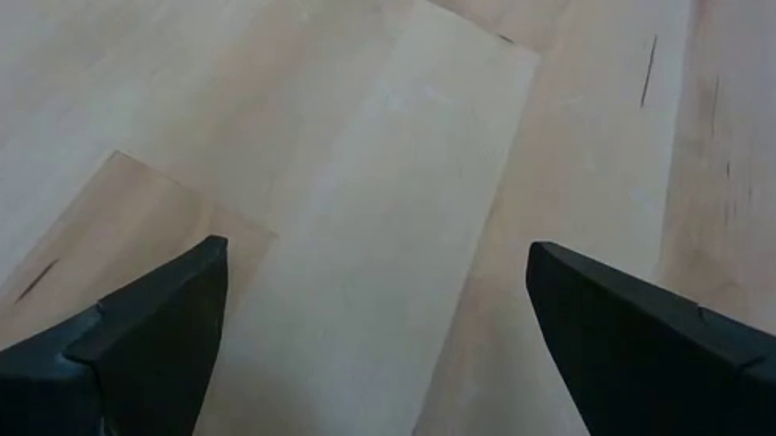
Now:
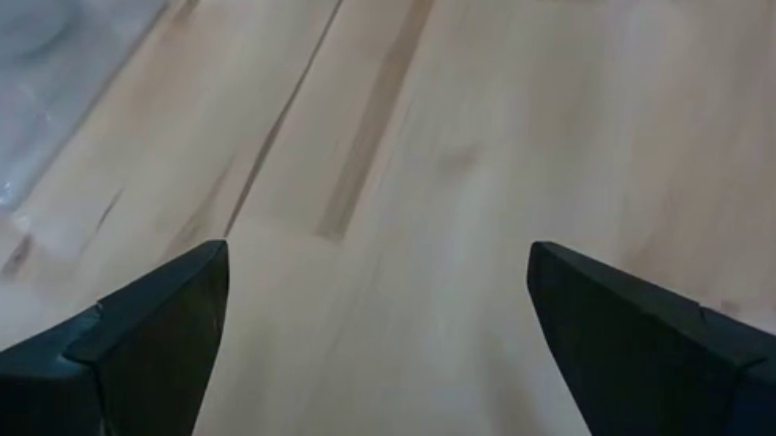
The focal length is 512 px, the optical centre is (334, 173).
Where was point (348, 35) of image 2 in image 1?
out of view
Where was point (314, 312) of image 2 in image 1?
out of view
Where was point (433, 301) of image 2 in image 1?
out of view
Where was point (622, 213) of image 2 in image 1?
out of view
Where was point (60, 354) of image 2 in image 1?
on the gripper
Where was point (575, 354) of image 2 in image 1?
on the gripper
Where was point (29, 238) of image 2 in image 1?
out of view
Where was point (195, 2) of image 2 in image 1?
out of view
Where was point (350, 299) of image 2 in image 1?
out of view
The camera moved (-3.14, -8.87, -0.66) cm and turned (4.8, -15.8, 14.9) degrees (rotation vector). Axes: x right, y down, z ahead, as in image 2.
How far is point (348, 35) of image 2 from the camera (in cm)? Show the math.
Same point in image 1: out of view, so can't triangulate
Depth ≈ 23.6 cm
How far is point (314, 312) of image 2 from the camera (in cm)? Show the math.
Same point in image 1: out of view, so can't triangulate
Depth ≈ 17.2 cm
